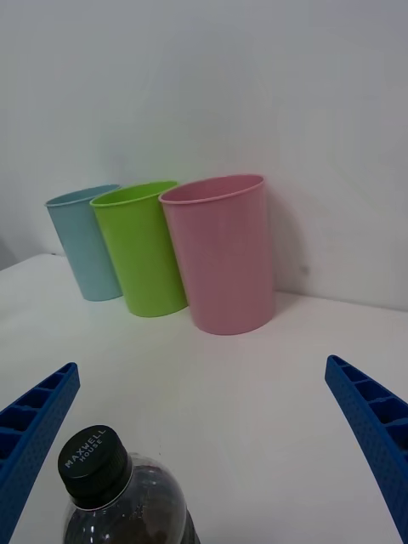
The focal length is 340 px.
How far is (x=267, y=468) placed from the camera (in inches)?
12.71

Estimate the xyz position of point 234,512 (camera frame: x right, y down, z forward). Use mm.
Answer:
(30, 210, 291)

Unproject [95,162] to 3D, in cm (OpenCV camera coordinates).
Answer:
(-24.7, -26.3, 78.4)

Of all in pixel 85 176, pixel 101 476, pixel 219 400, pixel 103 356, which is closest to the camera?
pixel 101 476

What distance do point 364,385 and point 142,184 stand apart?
2.053 feet

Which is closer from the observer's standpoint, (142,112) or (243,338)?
(243,338)

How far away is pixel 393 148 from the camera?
1.416ft

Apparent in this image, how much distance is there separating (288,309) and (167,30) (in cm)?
50.3

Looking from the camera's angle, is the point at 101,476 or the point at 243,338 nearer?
the point at 101,476

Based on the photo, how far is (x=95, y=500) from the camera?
154 mm

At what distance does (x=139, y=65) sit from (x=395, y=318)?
60.8 cm

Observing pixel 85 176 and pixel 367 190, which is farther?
pixel 85 176

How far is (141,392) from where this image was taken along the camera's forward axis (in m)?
0.452

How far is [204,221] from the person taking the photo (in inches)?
17.76

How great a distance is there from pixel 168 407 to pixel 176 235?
237mm

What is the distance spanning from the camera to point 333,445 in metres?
0.331

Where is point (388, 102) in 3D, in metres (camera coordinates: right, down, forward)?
(0.235, -0.216, 0.414)

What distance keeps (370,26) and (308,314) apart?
1.288 ft

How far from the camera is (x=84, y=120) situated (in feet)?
2.441

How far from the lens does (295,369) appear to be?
0.439 meters

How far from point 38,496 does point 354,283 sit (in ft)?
1.669

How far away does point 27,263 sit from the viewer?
1.083 meters

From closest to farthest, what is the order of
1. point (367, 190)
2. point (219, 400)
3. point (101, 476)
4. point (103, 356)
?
point (101, 476), point (219, 400), point (367, 190), point (103, 356)
